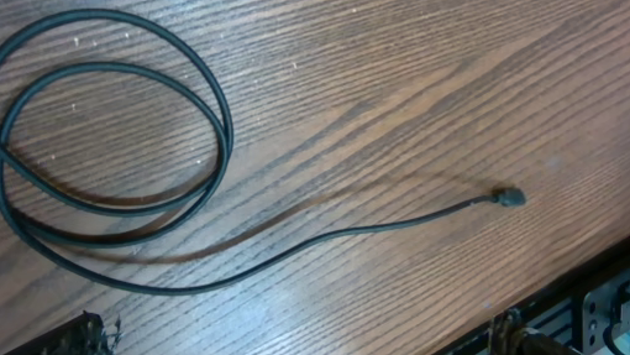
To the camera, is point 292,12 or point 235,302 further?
point 235,302

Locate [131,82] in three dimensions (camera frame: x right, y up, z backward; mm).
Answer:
(-83, 43, -180)

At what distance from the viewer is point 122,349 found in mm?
210

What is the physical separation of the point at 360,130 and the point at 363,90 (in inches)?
0.87

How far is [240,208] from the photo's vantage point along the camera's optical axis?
21.5 centimetres

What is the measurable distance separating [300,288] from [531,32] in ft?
0.712

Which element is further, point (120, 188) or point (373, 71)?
point (373, 71)

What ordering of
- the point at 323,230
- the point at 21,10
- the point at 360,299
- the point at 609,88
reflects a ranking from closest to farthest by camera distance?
the point at 21,10 → the point at 323,230 → the point at 360,299 → the point at 609,88

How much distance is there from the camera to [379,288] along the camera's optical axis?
0.268 metres

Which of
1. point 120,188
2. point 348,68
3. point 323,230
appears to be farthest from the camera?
point 323,230

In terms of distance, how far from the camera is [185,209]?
20.4 centimetres

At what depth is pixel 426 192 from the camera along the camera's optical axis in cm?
26.2

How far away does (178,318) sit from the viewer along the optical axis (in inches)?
8.59

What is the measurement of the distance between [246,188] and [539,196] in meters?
0.224

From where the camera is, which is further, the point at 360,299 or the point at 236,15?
the point at 360,299

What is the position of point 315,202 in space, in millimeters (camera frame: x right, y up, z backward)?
(0, -14, -232)

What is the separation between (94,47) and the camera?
0.171 metres

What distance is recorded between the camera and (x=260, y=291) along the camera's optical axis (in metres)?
0.234

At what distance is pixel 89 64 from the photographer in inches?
6.72

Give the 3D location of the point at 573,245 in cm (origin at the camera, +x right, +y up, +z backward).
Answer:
(21.6, -5.7, -33.6)

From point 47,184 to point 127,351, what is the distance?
10.0 centimetres

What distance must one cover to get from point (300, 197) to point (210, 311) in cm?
8.3

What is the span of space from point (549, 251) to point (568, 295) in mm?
40
